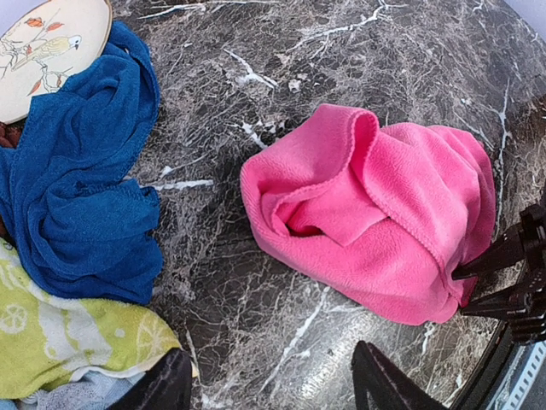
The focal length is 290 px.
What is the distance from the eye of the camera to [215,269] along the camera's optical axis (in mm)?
222

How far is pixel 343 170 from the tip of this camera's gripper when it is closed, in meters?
0.124

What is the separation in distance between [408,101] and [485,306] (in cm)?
22.0

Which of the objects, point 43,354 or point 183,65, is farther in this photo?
point 183,65

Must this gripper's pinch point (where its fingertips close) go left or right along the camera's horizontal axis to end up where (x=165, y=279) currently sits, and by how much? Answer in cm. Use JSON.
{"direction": "left", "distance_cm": 8.2}

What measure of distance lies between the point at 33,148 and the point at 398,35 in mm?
419

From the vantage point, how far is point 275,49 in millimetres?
275

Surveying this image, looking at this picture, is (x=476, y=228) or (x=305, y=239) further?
(x=476, y=228)

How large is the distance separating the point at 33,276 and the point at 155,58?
9.26 inches

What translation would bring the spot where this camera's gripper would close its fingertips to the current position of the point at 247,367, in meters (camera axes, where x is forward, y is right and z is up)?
(0.114, -0.017, -0.073)

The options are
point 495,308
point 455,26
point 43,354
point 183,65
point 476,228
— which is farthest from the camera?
point 455,26

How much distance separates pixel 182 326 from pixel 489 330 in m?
0.303

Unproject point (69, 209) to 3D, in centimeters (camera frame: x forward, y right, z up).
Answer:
(18.0, -14.2, -0.3)

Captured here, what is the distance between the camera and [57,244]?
0.562 ft

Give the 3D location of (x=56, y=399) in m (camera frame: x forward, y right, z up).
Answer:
(0.153, -0.164, -0.151)

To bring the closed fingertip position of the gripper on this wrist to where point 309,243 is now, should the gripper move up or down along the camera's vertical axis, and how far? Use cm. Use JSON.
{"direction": "up", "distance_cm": 2.9}

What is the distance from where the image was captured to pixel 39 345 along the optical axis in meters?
0.160

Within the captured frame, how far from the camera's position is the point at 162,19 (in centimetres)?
27.5

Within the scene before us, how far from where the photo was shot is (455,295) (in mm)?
211

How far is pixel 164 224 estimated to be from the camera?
226 millimetres

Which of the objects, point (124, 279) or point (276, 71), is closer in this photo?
point (124, 279)

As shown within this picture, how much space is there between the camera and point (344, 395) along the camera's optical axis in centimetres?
20.5

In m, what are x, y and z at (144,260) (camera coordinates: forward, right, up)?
(0.205, -0.091, -0.041)

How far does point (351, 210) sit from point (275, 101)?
0.425ft

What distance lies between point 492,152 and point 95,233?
0.410m

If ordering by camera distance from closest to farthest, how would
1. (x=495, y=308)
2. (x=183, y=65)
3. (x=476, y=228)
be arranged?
1. (x=495, y=308)
2. (x=476, y=228)
3. (x=183, y=65)

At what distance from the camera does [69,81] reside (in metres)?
0.206
